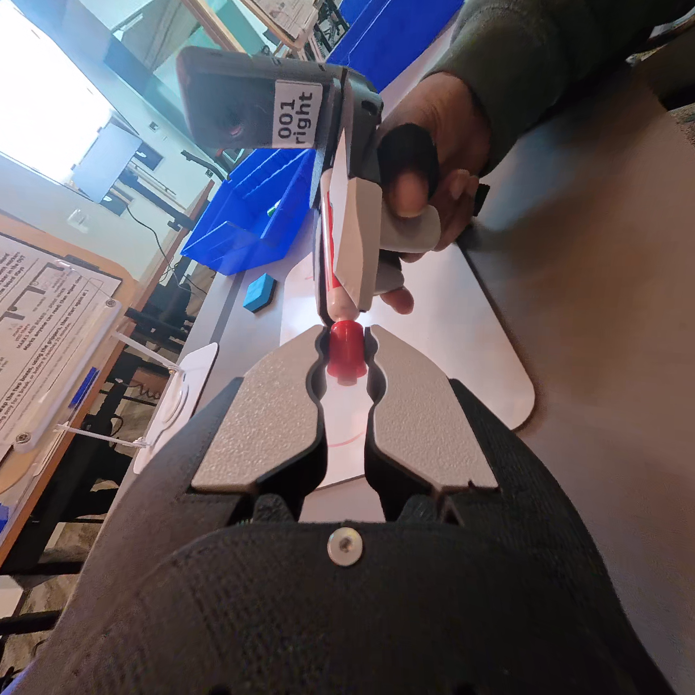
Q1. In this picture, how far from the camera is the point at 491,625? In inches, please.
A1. 1.6 inches

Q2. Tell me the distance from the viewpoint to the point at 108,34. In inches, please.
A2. 155.2 inches

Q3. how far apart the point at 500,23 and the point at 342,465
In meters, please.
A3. 0.295 meters

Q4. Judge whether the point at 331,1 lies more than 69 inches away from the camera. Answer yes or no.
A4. yes

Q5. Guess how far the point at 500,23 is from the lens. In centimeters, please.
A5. 16.7 centimeters

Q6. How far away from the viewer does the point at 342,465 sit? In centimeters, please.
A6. 22.2 centimeters

